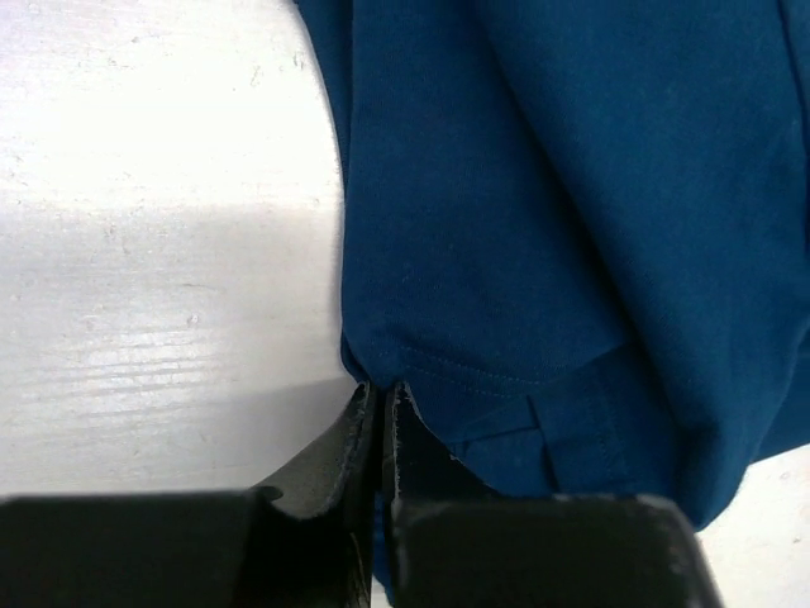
Which side of the fingers is the navy t-shirt at (532, 190) on, and how far over?
[1] right by 4 centimetres [2] left by 4 centimetres
=> 1
What's the approach distance from the fingertips to the navy t-shirt at (532, 190)?
[1] 15 centimetres [2] 4 centimetres [3] 7 centimetres
=> 2
